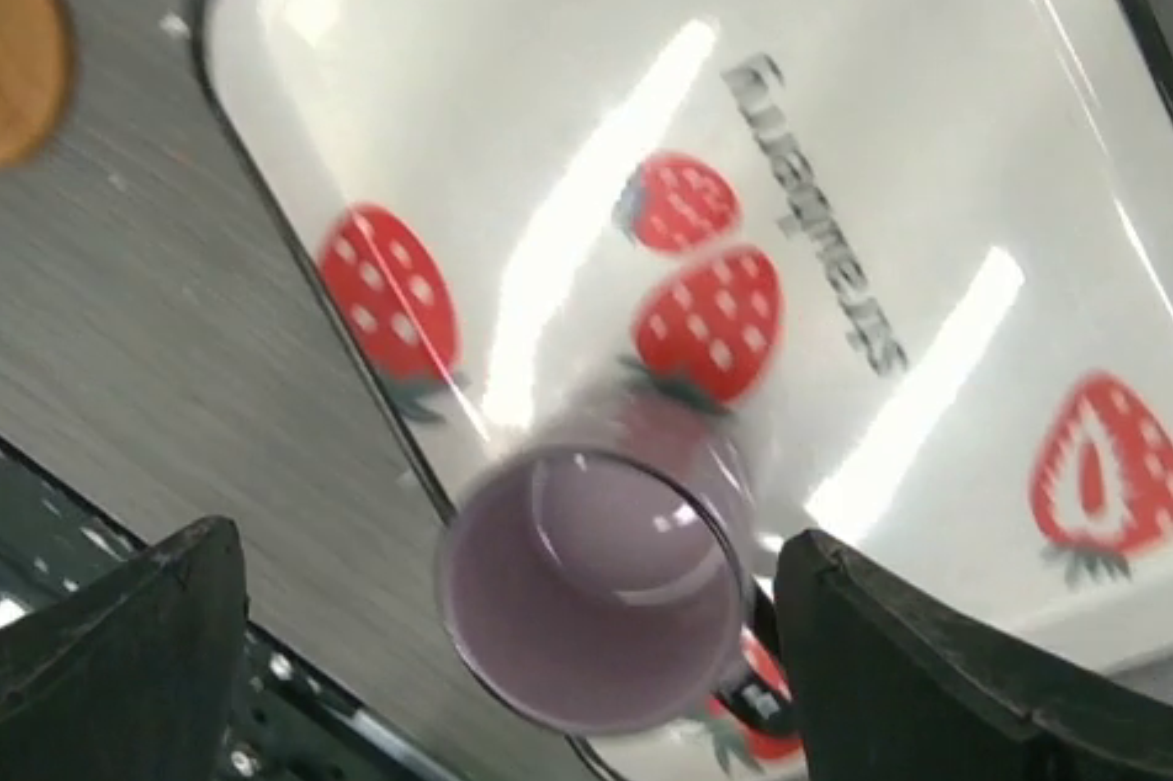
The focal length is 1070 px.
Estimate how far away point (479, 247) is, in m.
0.37
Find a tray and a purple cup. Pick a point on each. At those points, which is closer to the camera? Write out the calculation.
Tray: at (698, 89), depth ~ 34.0 cm
Purple cup: at (597, 582), depth ~ 39.3 cm
Comparison: 34.0 < 39.3
Closer to the camera: tray
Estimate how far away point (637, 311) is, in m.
0.36
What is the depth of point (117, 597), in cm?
11.1
